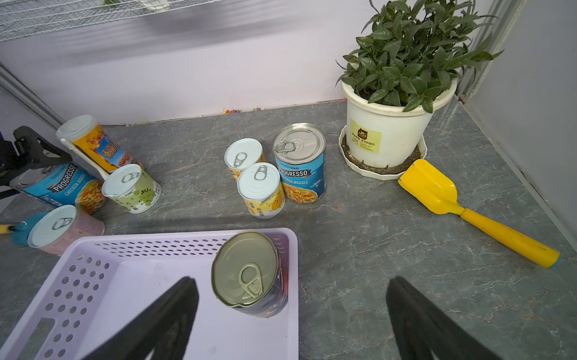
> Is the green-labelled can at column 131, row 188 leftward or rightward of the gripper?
Left.
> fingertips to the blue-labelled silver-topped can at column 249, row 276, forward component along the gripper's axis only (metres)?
0.081 metres.
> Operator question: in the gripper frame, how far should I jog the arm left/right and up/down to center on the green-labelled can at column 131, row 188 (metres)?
Left by 0.301 metres / down by 0.102 metres.
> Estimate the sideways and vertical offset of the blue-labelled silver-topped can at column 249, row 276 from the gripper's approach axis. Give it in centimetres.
Left by 4.3 centimetres / down by 9.4 centimetres.
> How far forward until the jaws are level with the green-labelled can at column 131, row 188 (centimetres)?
26.4 centimetres.
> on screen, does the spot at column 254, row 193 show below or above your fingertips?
Above.
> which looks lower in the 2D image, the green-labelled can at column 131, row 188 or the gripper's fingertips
The gripper's fingertips.
